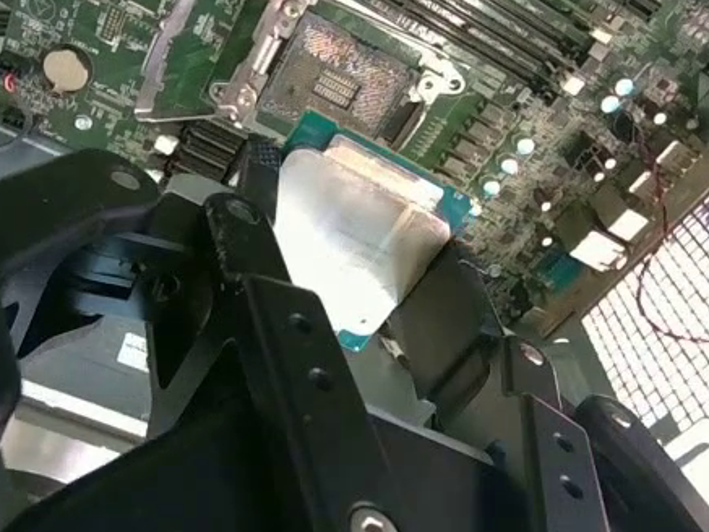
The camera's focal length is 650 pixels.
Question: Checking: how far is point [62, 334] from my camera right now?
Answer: About 0.094 m.

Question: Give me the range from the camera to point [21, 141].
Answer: About 0.296 m.

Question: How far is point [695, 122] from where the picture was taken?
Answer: About 0.301 m.

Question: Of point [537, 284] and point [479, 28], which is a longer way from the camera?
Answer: Point [537, 284].

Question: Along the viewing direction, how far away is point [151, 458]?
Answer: About 0.066 m.

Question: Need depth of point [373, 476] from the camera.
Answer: About 0.069 m.

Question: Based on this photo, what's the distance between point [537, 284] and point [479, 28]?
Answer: About 0.150 m.

